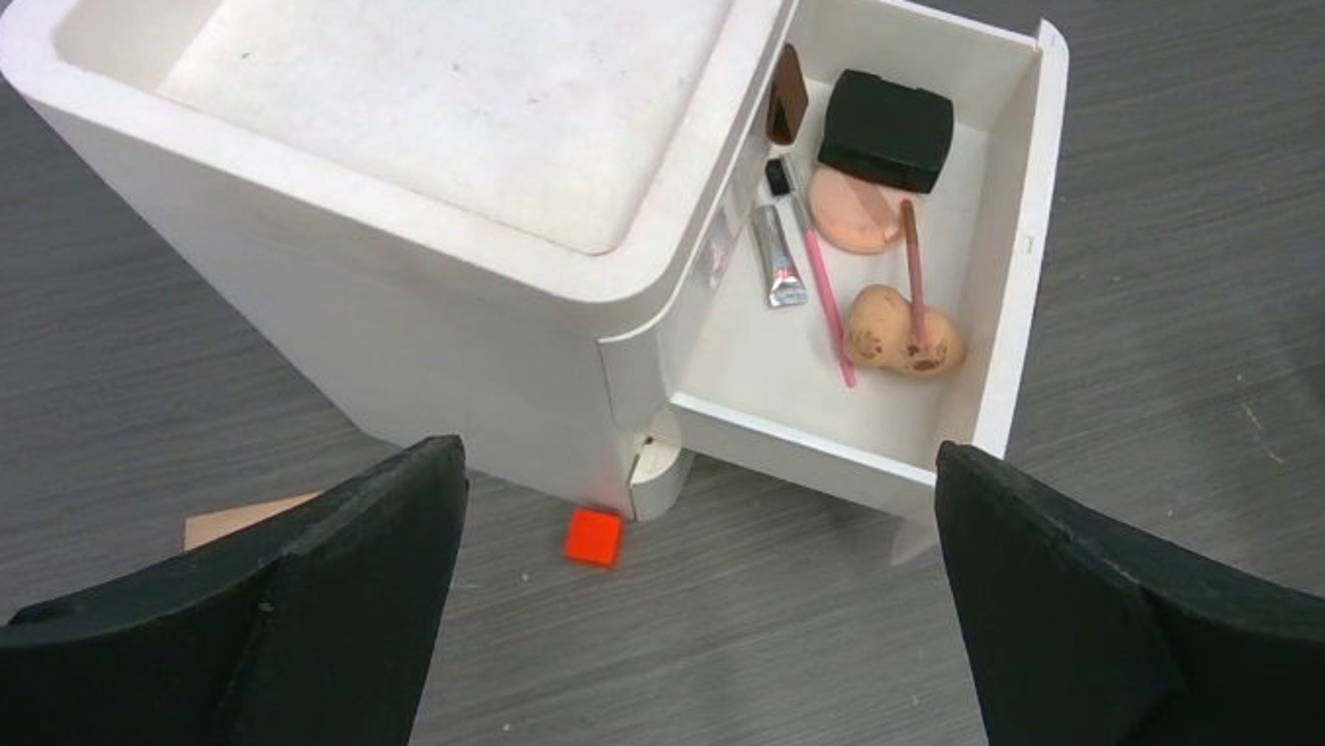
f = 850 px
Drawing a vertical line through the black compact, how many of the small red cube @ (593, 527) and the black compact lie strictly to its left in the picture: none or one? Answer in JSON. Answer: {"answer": "one"}
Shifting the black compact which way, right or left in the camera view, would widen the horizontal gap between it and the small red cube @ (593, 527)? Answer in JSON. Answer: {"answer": "right"}
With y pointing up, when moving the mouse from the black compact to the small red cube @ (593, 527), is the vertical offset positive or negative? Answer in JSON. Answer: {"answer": "negative"}
